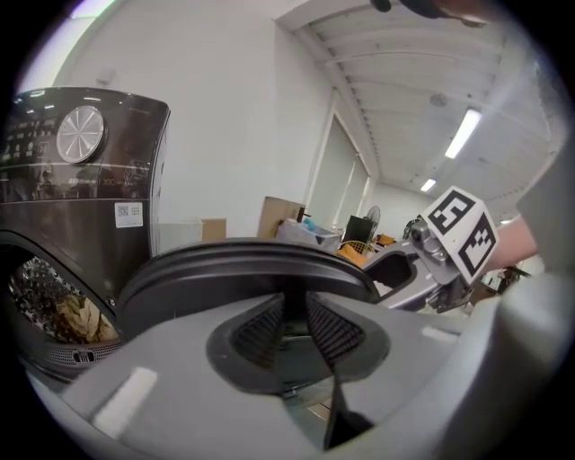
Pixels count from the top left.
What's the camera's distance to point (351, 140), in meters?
Maybe 2.313 meters.
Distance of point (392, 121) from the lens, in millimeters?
Roughly 1635 millimeters from the viewpoint.
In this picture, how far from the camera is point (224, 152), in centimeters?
Depth: 77.2 centimeters.
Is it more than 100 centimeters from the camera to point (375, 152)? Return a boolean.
True
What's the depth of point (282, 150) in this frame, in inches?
Close to 43.8 inches.
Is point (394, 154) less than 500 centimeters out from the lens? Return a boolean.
True
